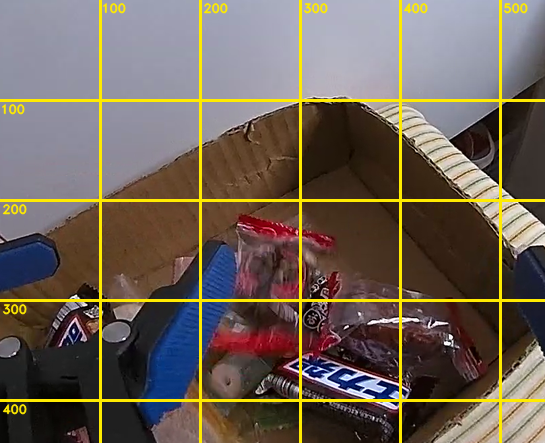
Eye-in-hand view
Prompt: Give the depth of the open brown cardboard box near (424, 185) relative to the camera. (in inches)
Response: about 7.7 inches

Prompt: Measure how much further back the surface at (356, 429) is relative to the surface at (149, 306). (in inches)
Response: about 2.8 inches

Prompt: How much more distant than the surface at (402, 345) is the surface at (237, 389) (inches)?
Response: about 1.1 inches

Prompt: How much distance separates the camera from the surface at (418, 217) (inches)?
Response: about 8.6 inches

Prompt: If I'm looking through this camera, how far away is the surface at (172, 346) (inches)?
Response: about 3.3 inches

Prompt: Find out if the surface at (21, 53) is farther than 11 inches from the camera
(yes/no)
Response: no

